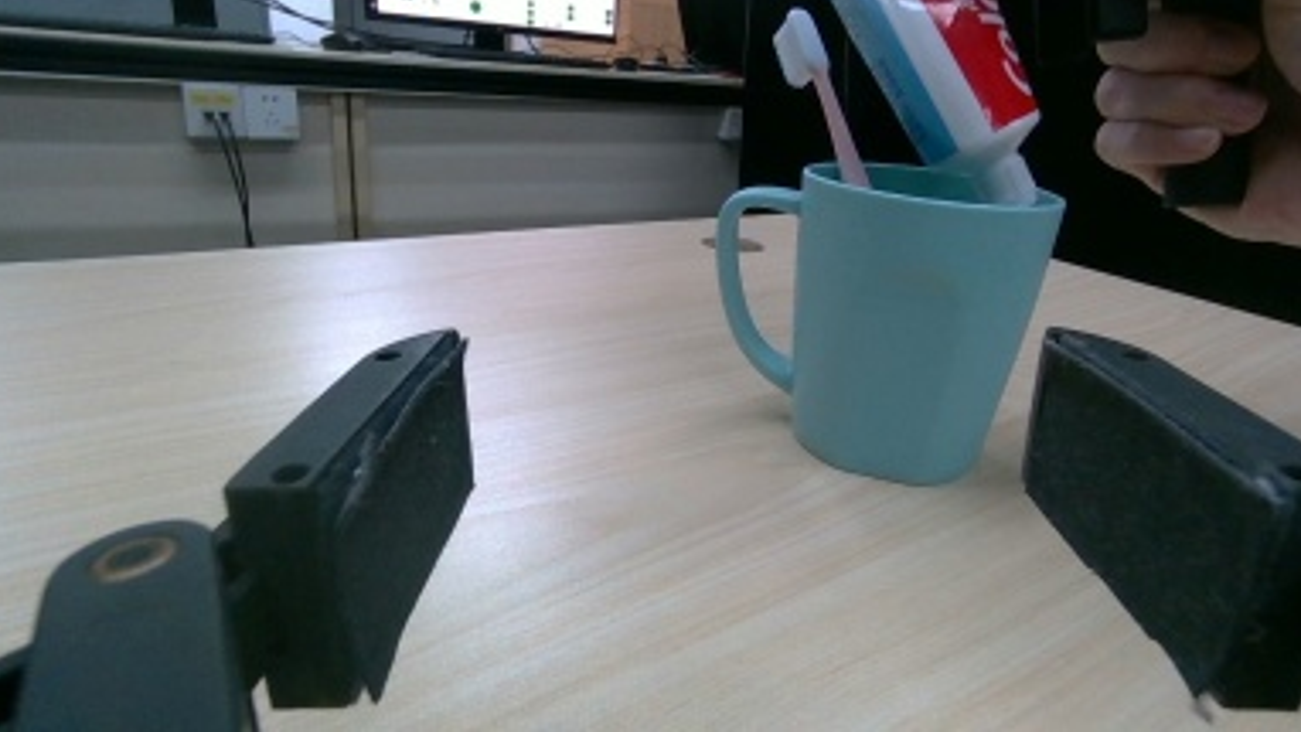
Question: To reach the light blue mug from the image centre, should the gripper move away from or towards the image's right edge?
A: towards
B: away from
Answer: A

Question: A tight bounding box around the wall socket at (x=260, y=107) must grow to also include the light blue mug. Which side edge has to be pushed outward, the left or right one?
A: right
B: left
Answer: A

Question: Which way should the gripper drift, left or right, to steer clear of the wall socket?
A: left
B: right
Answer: B

